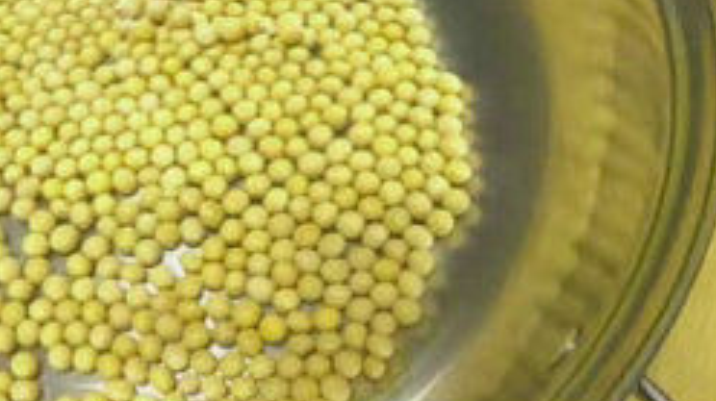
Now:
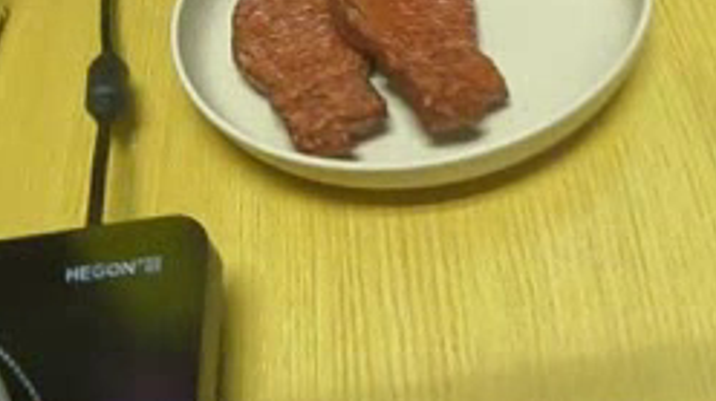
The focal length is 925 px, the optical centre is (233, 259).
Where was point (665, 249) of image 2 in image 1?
out of view
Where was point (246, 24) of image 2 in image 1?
out of view
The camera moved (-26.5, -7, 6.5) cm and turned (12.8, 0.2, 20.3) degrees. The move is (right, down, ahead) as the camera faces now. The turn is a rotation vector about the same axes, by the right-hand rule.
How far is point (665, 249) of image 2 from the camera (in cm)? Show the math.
In image 1: out of view, so can't triangulate
Depth by eye ≈ 30.0 cm
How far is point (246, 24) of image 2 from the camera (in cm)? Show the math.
In image 1: out of view, so can't triangulate
Depth by eye ≈ 39.4 cm
